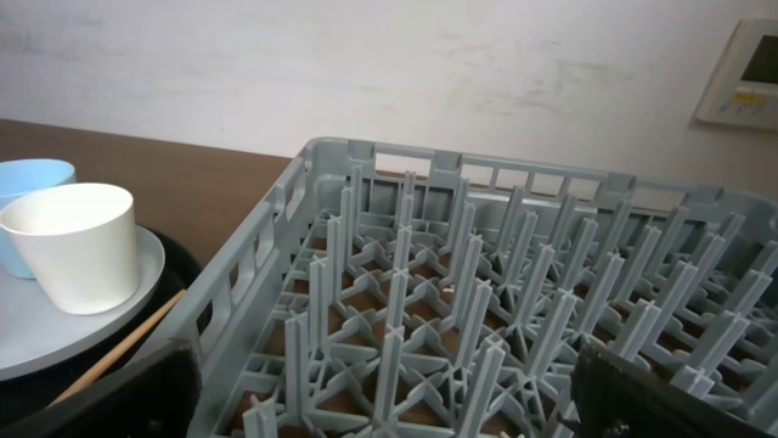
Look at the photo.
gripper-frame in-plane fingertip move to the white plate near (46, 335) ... left 10 inches, down 5 inches
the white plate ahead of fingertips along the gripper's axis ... 6 inches
